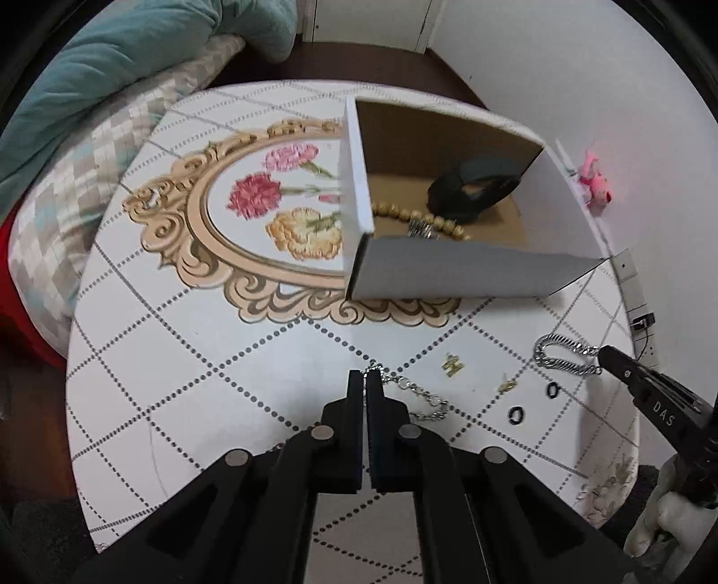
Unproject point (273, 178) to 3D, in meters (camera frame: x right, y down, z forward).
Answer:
(-0.071, -0.103, 0.198)

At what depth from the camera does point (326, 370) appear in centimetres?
15.5

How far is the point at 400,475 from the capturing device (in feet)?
0.213

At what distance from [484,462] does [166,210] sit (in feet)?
0.832

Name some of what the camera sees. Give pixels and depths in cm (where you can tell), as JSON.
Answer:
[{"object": "gold bead bracelet", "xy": [438, 223]}, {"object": "black watch", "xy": [474, 191]}, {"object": "round table", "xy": [180, 360], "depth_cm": 14.1}, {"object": "thin silver chain", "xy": [420, 395]}, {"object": "teal blanket", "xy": [112, 68]}, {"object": "open white cardboard box", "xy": [449, 274], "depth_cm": 14.6}]

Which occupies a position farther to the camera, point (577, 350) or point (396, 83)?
point (396, 83)

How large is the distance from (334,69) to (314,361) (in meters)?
1.637

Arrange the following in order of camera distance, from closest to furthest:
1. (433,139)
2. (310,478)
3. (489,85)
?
1. (310,478)
2. (433,139)
3. (489,85)

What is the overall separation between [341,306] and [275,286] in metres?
0.043

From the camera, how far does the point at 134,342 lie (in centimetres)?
13.7

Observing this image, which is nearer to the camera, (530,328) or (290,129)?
(530,328)

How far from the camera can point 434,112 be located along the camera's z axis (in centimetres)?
15.7

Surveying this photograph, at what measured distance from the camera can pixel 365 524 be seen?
0.125 meters

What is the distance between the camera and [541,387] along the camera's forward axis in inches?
6.77

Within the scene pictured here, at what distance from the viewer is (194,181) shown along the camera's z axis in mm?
187

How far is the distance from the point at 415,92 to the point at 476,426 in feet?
1.295

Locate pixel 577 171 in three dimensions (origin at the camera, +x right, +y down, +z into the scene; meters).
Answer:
(0.664, -0.411, 0.577)

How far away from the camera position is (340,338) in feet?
0.534
